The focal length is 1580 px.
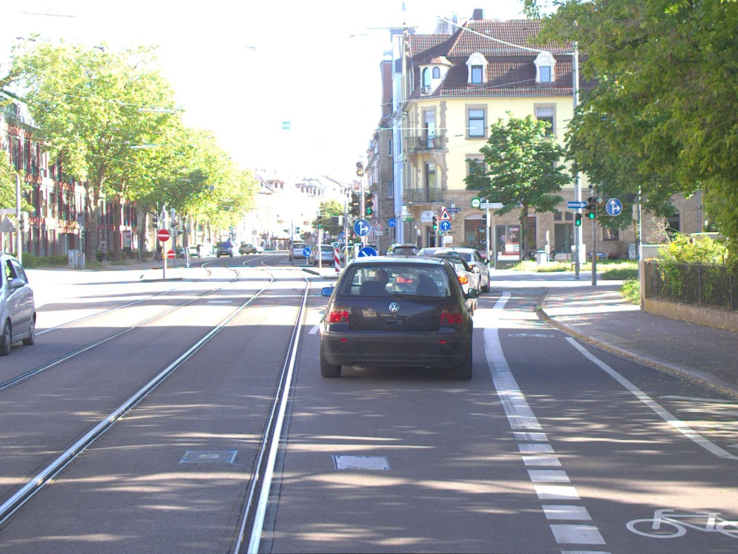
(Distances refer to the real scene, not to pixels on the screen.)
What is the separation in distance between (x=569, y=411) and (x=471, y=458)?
3365 mm

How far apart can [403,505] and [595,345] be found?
1538 centimetres

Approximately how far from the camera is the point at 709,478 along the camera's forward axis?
1068 centimetres

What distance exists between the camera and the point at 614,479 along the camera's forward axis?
34.7 ft

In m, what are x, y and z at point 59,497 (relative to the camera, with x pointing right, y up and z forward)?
(-1.91, -1.35, 9.75)

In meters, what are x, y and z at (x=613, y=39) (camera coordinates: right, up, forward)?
(3.22, 3.11, 20.85)

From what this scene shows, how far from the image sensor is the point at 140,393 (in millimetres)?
16311

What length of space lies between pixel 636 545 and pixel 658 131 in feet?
51.5

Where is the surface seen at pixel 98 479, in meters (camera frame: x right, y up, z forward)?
(-1.78, -1.32, 10.37)

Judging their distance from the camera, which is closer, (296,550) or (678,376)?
(296,550)

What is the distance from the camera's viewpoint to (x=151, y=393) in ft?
53.9

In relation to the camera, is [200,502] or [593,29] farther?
[593,29]

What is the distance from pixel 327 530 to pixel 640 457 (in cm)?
371

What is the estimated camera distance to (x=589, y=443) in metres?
12.3

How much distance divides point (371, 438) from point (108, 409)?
336 centimetres

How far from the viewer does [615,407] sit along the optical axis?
49.5 feet

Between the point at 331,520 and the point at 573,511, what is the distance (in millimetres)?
1453

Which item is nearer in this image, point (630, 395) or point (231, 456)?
point (231, 456)

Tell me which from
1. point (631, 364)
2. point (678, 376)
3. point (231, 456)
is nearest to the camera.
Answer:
point (231, 456)

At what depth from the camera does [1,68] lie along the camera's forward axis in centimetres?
5014

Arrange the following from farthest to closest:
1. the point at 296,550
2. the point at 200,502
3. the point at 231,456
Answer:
1. the point at 231,456
2. the point at 200,502
3. the point at 296,550

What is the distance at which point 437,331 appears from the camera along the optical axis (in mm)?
16760

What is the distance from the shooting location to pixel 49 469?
35.9 ft
